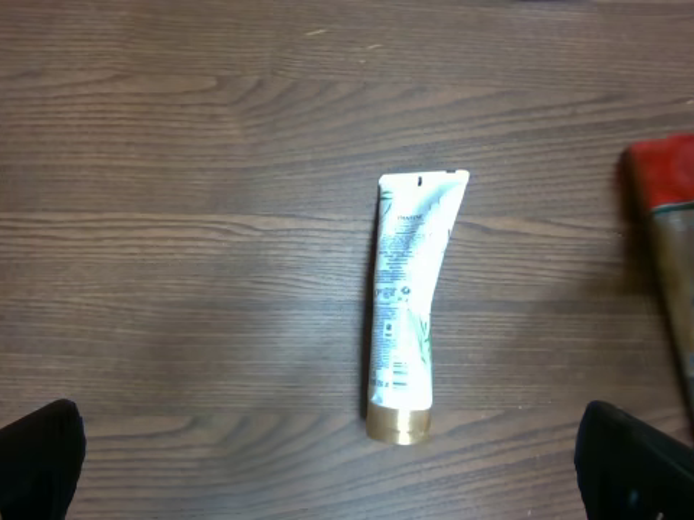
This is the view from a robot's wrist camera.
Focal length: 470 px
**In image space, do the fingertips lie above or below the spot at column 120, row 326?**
In the frame, the fingertips are below the spot at column 120, row 326.

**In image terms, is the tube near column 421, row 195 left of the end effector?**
no

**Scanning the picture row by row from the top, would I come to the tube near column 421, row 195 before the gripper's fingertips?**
Yes.

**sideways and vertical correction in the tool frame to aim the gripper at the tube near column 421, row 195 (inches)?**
You'd move 3.1 inches right and 1.8 inches down.

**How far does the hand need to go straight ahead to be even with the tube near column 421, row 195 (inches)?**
That'd be 11.3 inches.

